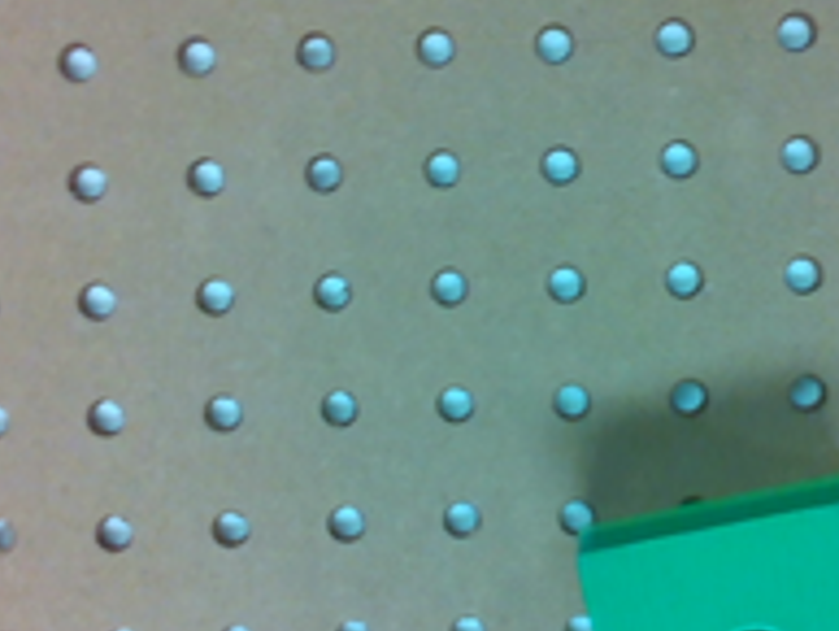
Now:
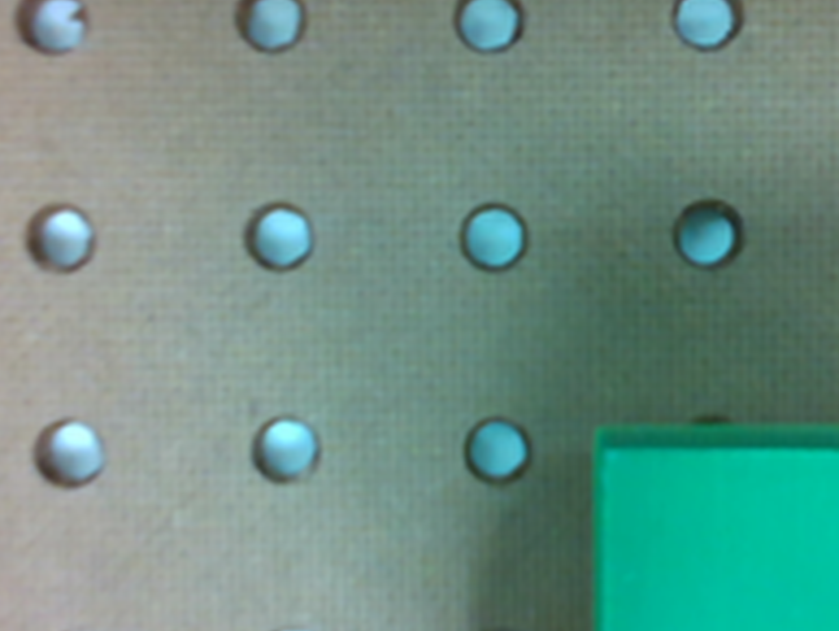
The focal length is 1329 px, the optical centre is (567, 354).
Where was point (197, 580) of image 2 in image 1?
[416, 590]
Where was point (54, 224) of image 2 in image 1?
[333, 401]
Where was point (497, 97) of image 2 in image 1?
[571, 327]
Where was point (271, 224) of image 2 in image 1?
[449, 397]
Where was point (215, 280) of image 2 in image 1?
[421, 429]
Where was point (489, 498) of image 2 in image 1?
[572, 543]
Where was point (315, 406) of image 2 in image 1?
[476, 496]
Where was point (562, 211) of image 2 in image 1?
[608, 387]
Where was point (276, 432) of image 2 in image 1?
[455, 510]
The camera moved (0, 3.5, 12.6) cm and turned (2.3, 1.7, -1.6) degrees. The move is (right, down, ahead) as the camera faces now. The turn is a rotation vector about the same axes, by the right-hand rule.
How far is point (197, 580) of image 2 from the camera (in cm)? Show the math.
Same point in image 1: (416, 590)
Lens distortion: small
With the camera's turn undone = (416, 590) rotated by (-2.3, -1.7, 1.6) degrees = (367, 642)
Disparity in x = 367 - 197 = 170 px
Pixels from centre = 367 - 567 = -200 px
Depth = (focal length × move right - pixels from centre × move ahead) / disparity = (1329 × 0 - (-200) × 12.6) / 170 = (0 - (-2520)) / 170 = 2520 / 170 = 14.8 cm
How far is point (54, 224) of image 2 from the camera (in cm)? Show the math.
Same point in image 1: (333, 401)
Lens distortion: small
With the camera's turn undone = (333, 401) rotated by (-2.3, -1.7, 1.6) degrees = (290, 448)
Disparity in x = 290 - 54 = 236 px
Pixels from centre = 290 - 567 = -277 px
Depth = (focal length × move right - pixels from centre × move ahead) / disparity = (1329 × 0 - (-277) × 12.6) / 236 = (0 - (-3490.2)) / 236 = 3490.2 / 236 = 14.8 cm
